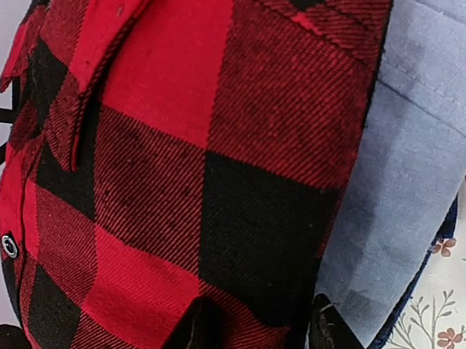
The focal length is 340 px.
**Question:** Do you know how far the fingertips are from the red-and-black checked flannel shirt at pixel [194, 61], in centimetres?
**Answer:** roughly 7.3 cm

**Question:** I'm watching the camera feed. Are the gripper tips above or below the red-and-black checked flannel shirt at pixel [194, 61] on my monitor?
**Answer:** below

